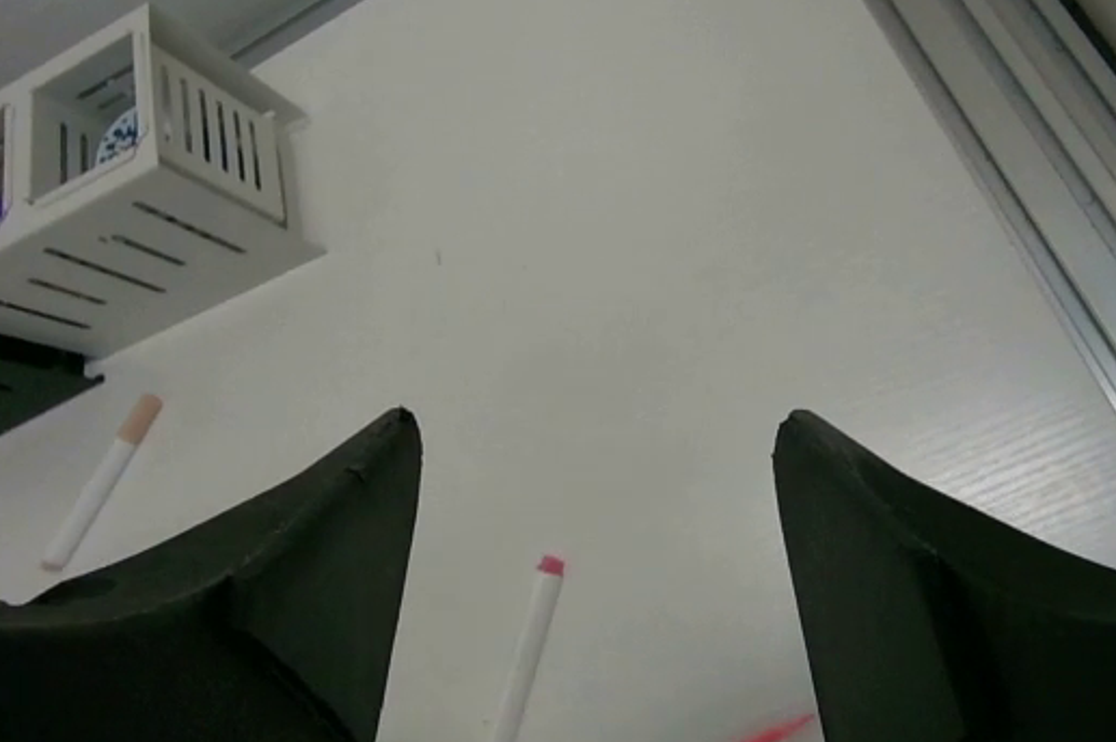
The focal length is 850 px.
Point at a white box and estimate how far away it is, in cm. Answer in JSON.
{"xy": [113, 218], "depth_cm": 43.7}
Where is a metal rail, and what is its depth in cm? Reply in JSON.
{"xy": [1030, 139], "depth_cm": 39.7}
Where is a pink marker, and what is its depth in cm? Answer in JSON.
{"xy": [519, 680], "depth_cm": 39.7}
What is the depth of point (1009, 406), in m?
0.360
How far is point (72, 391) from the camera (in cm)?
55.6
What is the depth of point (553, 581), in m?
0.407
